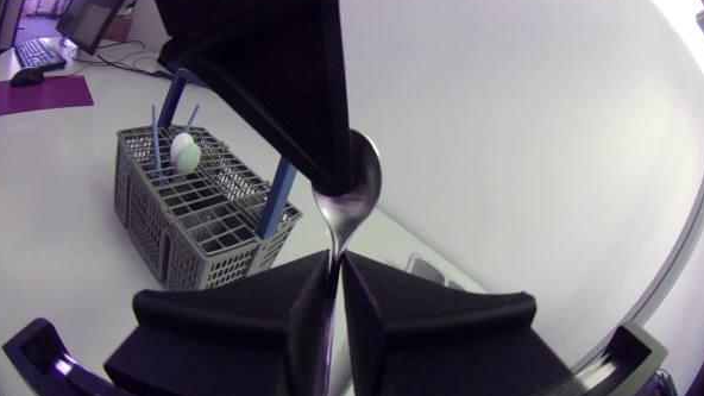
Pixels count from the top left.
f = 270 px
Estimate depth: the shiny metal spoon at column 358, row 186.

approx. 0.105 m

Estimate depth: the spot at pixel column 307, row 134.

approx. 0.084 m

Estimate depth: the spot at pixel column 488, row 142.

approx. 0.635 m

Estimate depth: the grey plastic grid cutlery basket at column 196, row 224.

approx. 0.210 m

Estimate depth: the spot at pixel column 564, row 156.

approx. 0.555 m

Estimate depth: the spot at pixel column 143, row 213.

approx. 0.222 m

